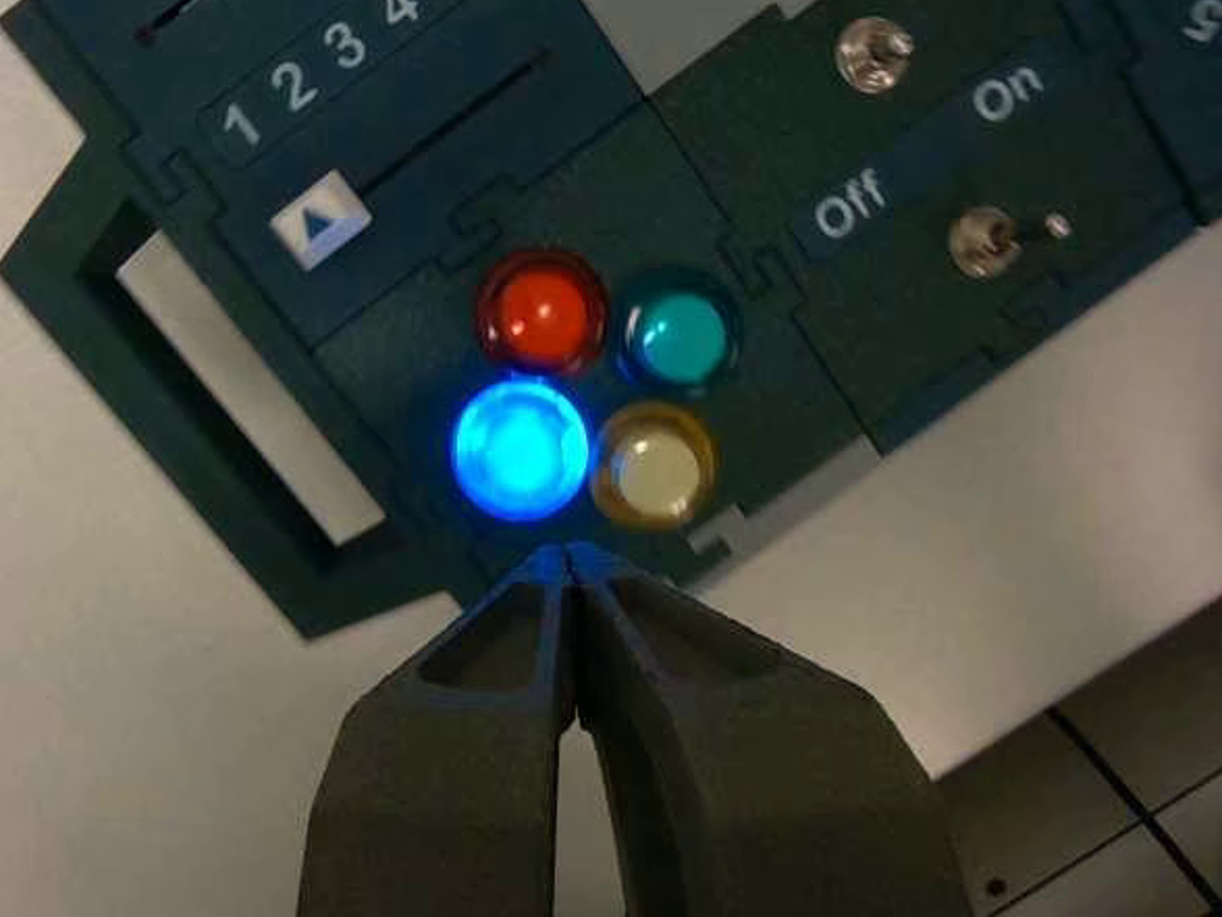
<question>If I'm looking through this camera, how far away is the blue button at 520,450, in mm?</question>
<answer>Approx. 214 millimetres.</answer>
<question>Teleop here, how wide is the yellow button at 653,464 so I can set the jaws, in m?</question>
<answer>Approx. 0.029 metres.</answer>
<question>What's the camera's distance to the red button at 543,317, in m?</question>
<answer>Approx. 0.207 metres.</answer>
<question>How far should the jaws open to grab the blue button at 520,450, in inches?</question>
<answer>Approx. 1.3 inches.</answer>
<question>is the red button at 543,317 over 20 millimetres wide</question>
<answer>Yes.</answer>
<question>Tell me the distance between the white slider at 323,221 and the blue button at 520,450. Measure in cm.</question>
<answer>Approx. 6.9 centimetres.</answer>
